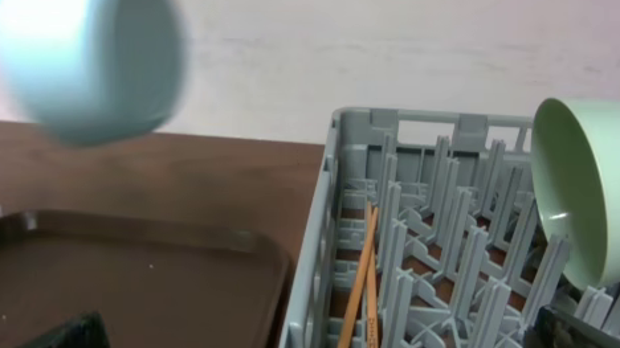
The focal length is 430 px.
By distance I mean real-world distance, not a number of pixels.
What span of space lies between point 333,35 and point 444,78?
0.15 meters

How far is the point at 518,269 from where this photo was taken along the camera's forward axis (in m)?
0.34

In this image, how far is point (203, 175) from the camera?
52.9cm

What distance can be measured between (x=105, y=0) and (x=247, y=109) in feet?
1.33

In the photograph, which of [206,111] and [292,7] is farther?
[206,111]

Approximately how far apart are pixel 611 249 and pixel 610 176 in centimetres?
3.6

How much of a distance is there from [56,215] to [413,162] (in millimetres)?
371

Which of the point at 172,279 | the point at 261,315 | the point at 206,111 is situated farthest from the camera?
the point at 206,111

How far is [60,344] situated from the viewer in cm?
8.0

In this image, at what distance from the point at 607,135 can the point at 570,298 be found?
14.0 centimetres

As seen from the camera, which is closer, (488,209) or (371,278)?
(371,278)

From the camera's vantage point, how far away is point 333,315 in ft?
1.05

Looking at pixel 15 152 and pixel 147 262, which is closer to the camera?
pixel 147 262

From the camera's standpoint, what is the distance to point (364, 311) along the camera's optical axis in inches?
12.29

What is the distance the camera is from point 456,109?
0.57 meters

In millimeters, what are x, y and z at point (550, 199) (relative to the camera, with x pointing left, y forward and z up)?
(-164, 290, -17)

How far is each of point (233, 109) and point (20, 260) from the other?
330 millimetres

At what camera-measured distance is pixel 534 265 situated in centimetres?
34.5

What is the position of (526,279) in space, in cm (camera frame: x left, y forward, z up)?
(-17.7, 34.6, -8.7)

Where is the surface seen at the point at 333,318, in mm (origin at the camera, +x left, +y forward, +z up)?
(-17, 308, -105)

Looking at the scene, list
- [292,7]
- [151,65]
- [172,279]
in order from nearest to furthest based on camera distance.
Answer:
[151,65] < [172,279] < [292,7]

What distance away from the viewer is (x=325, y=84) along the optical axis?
582 mm

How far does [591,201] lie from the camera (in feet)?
0.85
